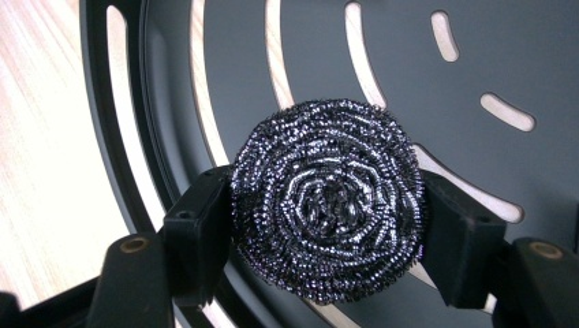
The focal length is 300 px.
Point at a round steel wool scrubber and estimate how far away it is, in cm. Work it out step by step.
Position in the image: (328, 186)
Edge pixels: (320, 102), (334, 301)
Size in pixels = √((334 − 320)² + (301 − 102)²) = 199 px
Physical size ≈ 4.7 cm
Distance = focal length × physical size ÷ size in pixels = 300 × 4.7 ÷ 199 = 7.1 cm
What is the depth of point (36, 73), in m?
0.164
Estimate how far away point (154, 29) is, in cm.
15.6
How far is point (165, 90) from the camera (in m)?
0.153
